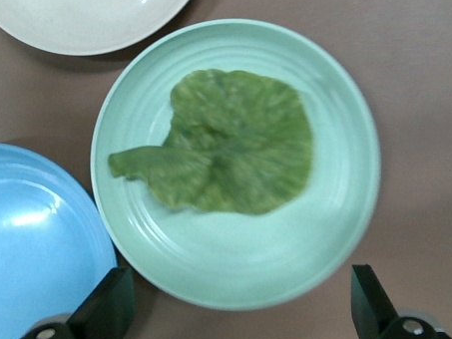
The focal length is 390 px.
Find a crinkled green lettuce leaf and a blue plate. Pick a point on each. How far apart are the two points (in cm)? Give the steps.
Crinkled green lettuce leaf: at (235, 154), depth ≈ 27.2 cm
Blue plate: at (29, 246), depth ≈ 29.8 cm
Gap in the image plane ≈ 18.0 cm
Depth gap = 29.8 - 27.2 = 2.6 cm
Straight-line distance = √(gap in the image plane² + depth gap²) = √(18.0² + 2.6²) = 18.2 cm
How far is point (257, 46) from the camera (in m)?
0.269
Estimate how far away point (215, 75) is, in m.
0.276
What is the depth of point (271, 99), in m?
0.270
